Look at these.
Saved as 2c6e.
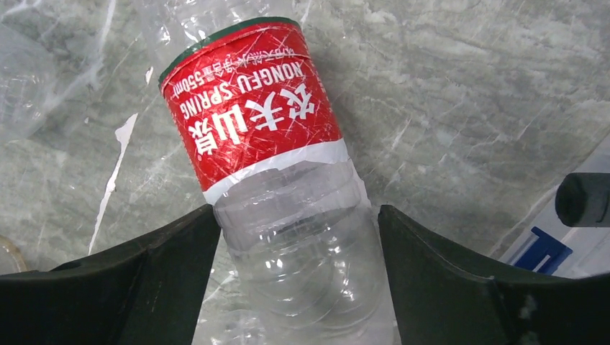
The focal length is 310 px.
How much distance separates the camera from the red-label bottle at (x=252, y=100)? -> That's 109 mm.
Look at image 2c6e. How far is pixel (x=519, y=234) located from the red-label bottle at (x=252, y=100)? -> Looks like 147 mm.
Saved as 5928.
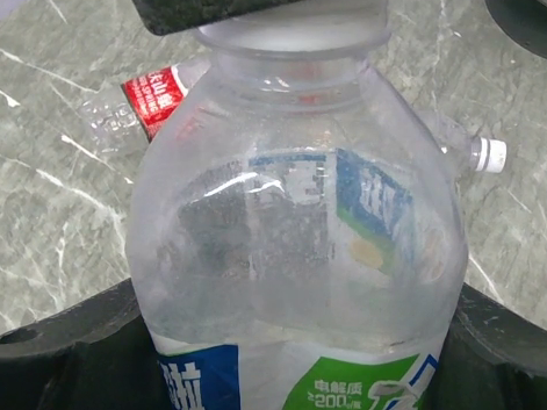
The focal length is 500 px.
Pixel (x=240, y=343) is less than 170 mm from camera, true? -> yes
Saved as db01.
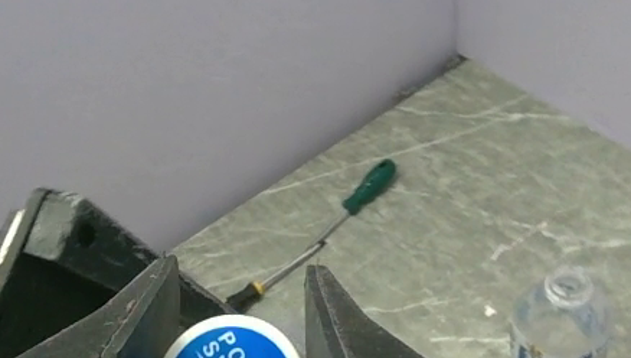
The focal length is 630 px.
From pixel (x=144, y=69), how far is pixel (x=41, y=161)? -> About 154 mm.
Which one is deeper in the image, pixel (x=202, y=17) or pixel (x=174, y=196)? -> Pixel (x=174, y=196) is farther.
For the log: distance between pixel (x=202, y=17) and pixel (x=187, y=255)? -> 301 mm or so.
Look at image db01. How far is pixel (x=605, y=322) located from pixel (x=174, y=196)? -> Somewhere around 523 mm.
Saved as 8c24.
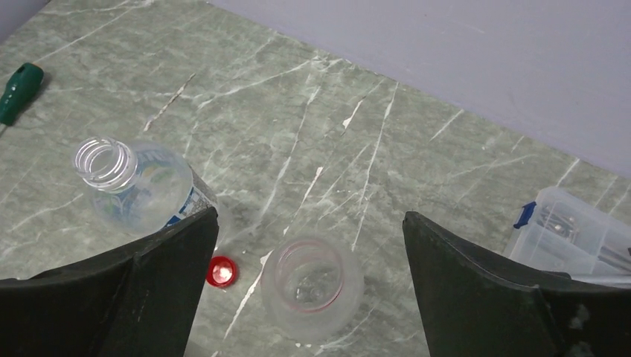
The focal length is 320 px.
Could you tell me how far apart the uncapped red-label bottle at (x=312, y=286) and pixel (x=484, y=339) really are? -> 282 mm
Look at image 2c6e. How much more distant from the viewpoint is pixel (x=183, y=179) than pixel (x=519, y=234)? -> Something like 25 mm.
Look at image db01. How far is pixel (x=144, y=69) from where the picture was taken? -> I'd estimate 689 mm.
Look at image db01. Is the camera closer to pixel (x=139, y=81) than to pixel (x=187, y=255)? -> yes
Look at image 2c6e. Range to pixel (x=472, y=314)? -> The camera is 61 mm from pixel (x=472, y=314).
